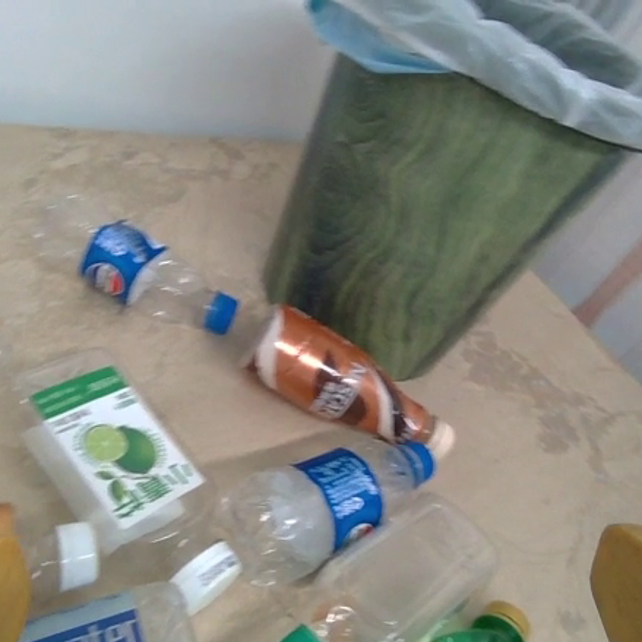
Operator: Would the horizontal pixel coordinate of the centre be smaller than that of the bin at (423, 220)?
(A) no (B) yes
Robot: B
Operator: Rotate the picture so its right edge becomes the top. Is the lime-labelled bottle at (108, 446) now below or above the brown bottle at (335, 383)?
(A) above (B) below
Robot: B
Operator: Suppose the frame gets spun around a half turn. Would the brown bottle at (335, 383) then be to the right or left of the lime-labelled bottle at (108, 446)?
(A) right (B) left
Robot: B
